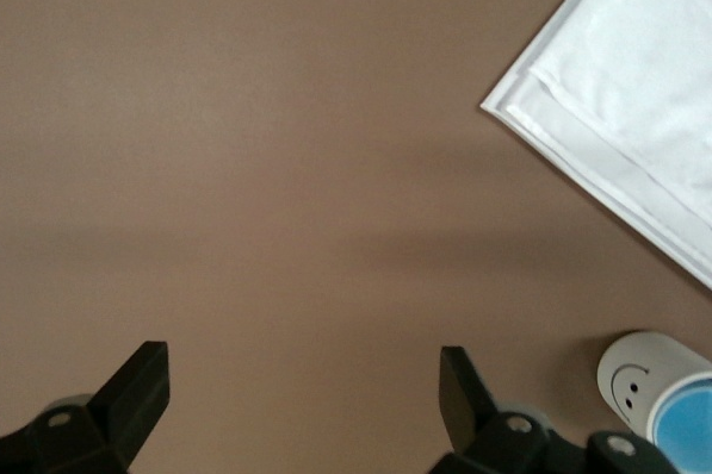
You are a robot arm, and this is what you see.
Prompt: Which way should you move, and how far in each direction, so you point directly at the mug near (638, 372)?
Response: You'd go 0.275 m to the right and 0.114 m down.

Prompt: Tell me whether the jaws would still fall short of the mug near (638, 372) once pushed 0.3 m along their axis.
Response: No.

